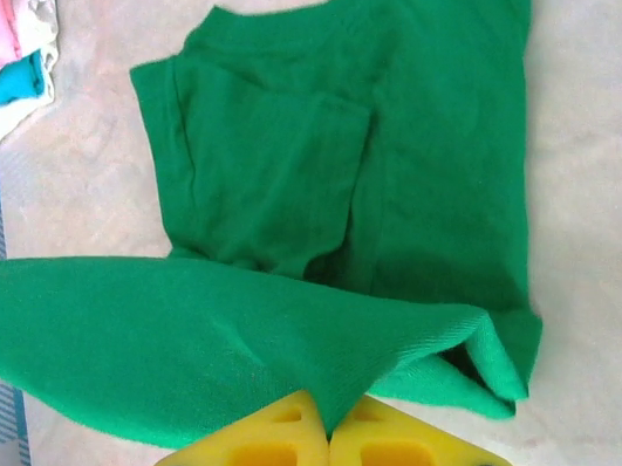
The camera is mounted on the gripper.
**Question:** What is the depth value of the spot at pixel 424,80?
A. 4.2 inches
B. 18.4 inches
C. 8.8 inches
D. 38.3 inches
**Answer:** C

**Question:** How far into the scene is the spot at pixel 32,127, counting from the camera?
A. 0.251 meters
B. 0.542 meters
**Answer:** B

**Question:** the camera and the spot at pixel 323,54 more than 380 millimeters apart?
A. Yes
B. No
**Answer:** B

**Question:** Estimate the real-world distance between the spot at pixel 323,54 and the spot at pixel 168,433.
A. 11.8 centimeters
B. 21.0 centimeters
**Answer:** B

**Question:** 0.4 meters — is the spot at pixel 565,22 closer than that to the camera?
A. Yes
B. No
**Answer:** A

